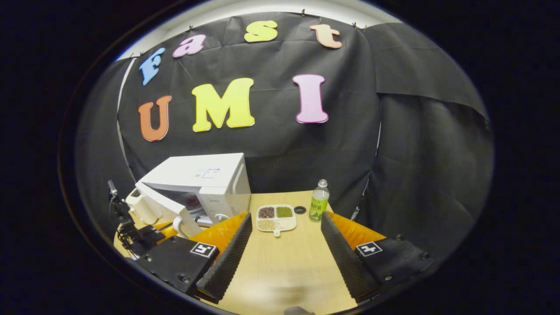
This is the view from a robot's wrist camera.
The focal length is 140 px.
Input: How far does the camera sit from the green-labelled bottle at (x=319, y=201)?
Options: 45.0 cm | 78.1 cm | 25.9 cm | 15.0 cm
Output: 45.0 cm
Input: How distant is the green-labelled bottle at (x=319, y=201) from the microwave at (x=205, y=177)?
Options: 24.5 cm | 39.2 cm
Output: 39.2 cm
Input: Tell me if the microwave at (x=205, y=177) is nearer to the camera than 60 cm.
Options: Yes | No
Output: Yes
